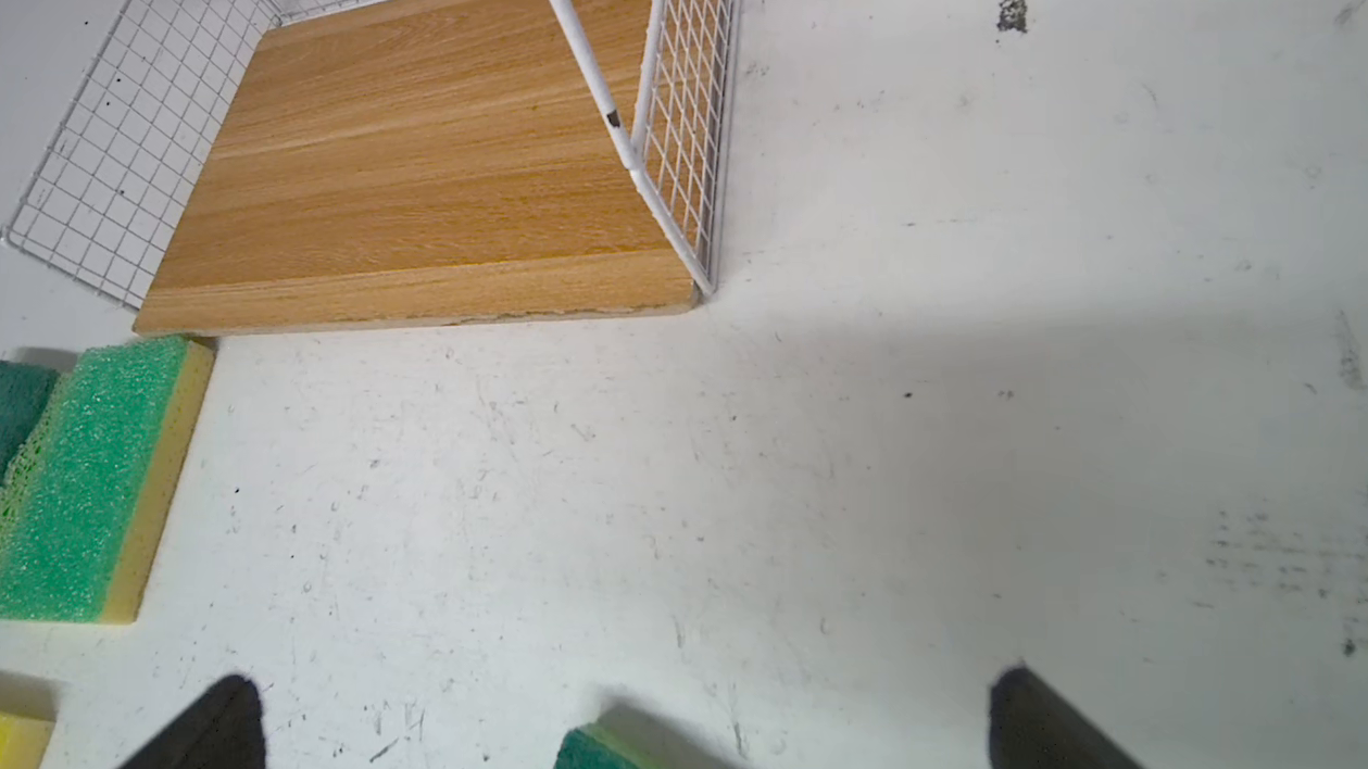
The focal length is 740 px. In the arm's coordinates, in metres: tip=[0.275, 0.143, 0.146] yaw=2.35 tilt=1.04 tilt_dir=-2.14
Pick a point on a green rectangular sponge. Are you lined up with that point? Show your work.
Green rectangular sponge: at (80, 551)
Going straight down, the gripper lands at: (788, 726)
Offset right in the picture ~ -0.284 m
Offset up in the picture ~ 0.063 m
Picture right, in the arm's axes = (cos(yaw), sin(yaw)) = (cos(2.35), sin(2.35)) = (-0.703, 0.711)
Picture up, in the arm's axes = (-sin(yaw), cos(yaw)) = (-0.711, -0.703)
Move = offset right * picture right + offset up * picture up = -0.284 * (-0.703, 0.711) + 0.063 * (-0.711, -0.703) = (0.155, -0.246) m
New position = tip + move = (0.275, 0.143) + (0.155, -0.246) = (0.430, -0.103) m
Distance to move = sqrt(0.155**2 + (-0.246)**2) = 0.291 m
Lined up (within 0.02 m)? 0.291 >= 0.02, so no
